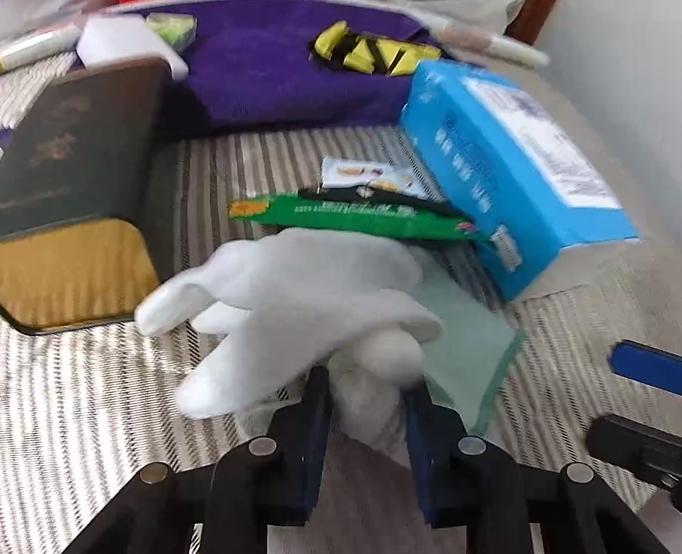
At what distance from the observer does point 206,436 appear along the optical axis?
0.384ft

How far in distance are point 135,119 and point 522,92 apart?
24.2 centimetres

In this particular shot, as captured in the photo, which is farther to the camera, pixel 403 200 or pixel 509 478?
pixel 403 200

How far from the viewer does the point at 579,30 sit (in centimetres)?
45.3

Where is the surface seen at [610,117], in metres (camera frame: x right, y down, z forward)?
(0.476, -0.294, 0.464)

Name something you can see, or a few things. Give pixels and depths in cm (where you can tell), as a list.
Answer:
- white glove (300, 302): 9.9 cm
- purple cloth (277, 67)
- green packet (347, 216): 14.8 cm

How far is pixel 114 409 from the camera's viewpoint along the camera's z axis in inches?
4.44

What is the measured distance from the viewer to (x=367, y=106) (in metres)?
0.22

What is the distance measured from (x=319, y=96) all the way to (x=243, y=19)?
0.19 meters

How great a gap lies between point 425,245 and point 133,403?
0.15 metres

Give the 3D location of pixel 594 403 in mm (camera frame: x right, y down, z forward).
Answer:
(144, 72, 158)

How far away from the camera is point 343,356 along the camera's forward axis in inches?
4.03

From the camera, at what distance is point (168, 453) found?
110 millimetres

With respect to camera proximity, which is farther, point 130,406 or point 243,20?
point 243,20

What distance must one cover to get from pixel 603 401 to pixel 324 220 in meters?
0.18

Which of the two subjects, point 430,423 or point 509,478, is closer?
point 509,478

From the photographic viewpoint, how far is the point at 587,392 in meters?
0.16

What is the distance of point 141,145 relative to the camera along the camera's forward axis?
4.27 inches
